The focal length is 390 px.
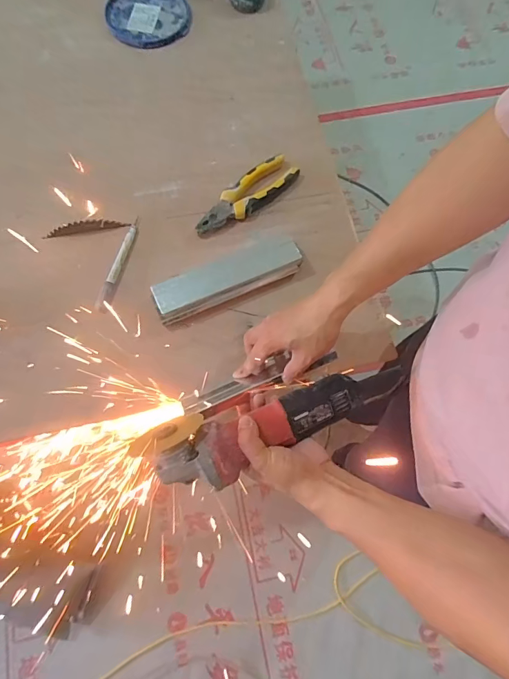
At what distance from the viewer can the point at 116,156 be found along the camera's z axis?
64.6 cm

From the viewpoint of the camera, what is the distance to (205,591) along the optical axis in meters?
1.145

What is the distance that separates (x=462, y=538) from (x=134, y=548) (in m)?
1.043

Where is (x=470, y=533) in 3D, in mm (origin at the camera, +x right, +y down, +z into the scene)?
(199, 178, 363)

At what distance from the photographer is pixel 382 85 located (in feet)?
5.520

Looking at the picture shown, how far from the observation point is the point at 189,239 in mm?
606

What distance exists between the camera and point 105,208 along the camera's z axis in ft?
1.990

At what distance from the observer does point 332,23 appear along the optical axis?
5.698 ft

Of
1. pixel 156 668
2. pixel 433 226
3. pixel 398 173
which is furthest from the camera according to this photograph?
pixel 398 173

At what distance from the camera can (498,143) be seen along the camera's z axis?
1.061 feet

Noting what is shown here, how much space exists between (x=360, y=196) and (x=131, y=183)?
3.661ft

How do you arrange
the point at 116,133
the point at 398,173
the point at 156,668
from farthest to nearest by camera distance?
the point at 398,173 > the point at 156,668 > the point at 116,133

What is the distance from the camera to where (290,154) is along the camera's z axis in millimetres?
672

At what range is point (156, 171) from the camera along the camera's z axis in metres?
0.642

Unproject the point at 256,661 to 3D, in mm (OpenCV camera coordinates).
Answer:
(7, 894, 1095)

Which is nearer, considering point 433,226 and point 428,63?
point 433,226

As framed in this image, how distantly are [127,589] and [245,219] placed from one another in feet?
3.613

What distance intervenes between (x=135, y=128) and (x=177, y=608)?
1226mm

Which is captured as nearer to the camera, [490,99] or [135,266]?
[135,266]

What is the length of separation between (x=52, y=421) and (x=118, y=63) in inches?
24.49

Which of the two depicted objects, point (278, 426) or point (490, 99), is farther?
point (490, 99)

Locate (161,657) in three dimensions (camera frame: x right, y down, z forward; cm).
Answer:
(-26.3, 89.5, 110.8)

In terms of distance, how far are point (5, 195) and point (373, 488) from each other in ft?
2.226
